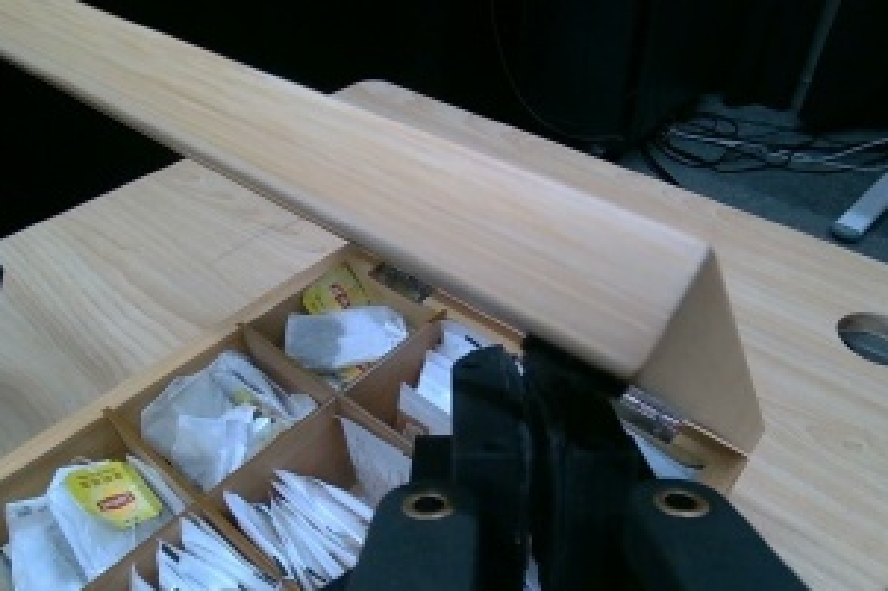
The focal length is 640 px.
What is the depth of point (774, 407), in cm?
36.1
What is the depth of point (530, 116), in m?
1.864
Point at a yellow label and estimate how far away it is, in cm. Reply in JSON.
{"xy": [110, 489], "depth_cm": 25.4}
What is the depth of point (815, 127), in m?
2.046
